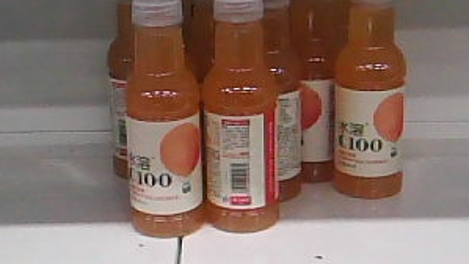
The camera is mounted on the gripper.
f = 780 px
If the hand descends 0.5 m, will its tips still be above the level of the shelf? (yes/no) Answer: No.
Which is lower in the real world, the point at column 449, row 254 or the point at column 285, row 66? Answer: The point at column 449, row 254.
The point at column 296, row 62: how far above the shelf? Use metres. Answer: 0.127 m.
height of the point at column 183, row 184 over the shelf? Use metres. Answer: 0.047 m.
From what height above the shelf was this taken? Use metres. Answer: 0.309 m.
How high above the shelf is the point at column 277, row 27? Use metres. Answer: 0.162 m.
